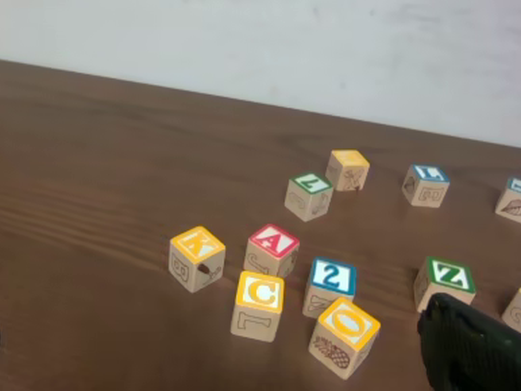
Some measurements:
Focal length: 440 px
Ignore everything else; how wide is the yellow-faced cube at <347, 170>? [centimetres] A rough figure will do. 4 cm
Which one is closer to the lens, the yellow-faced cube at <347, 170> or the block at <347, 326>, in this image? The block
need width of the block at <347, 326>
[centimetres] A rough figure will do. 3 cm
